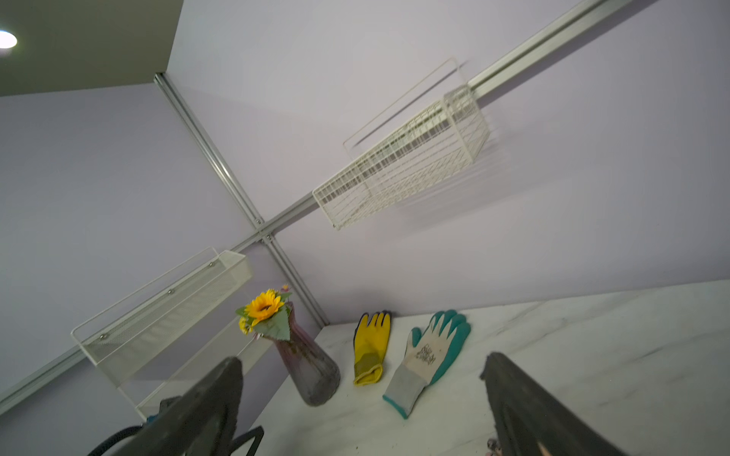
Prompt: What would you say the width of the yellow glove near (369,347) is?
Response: roughly 8.2 centimeters

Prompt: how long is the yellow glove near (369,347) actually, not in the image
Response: roughly 19.5 centimeters

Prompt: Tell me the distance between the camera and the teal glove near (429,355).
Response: roughly 51.0 centimeters

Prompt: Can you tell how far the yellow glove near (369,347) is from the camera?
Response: roughly 62.2 centimeters

